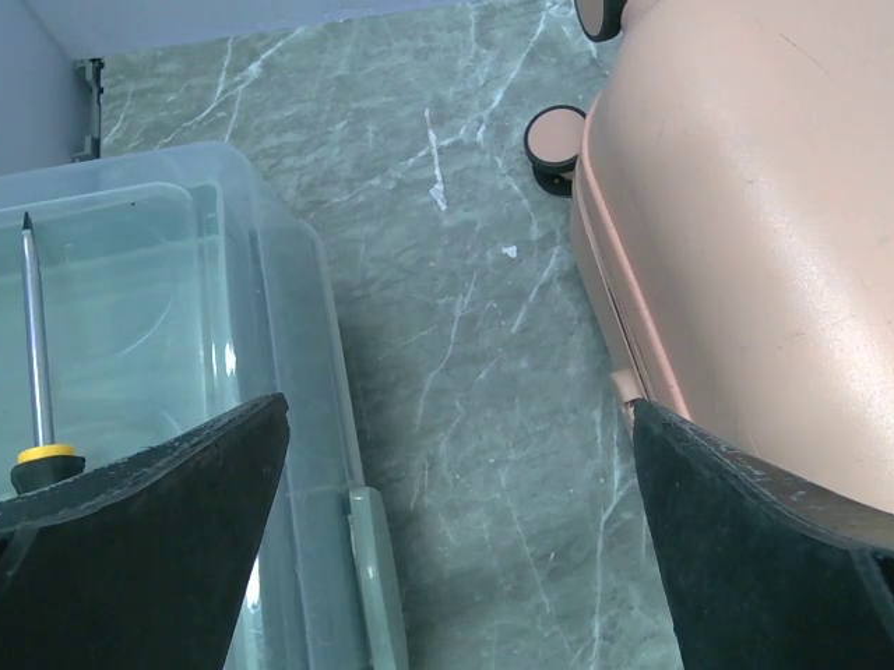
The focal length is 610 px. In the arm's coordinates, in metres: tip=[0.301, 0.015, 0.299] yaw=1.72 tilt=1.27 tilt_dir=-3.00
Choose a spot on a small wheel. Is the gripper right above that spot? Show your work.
Small wheel: pixel (599, 27)
Spot straight below the gripper: (471, 520)
Error right in the picture ~ 0.073 m
Error up in the picture ~ 0.256 m
Picture right, in the arm's axes = (cos(yaw), sin(yaw)) = (cos(1.72), sin(1.72)) = (-0.149, 0.989)
Picture up, in the arm's axes = (-sin(yaw), cos(yaw)) = (-0.989, -0.149)
Move = error right * picture right + error up * picture up = 0.073 * (-0.149, 0.989) + 0.256 * (-0.989, -0.149) = (-0.264, 0.034) m
Goal = tip + move = (0.301, 0.015) + (-0.264, 0.034) = (0.037, 0.049) m
Length of the move = sqrt((-0.264)**2 + 0.034**2) = 0.266 m
Lined up (within 0.02 m)? 0.266 >= 0.02, so no
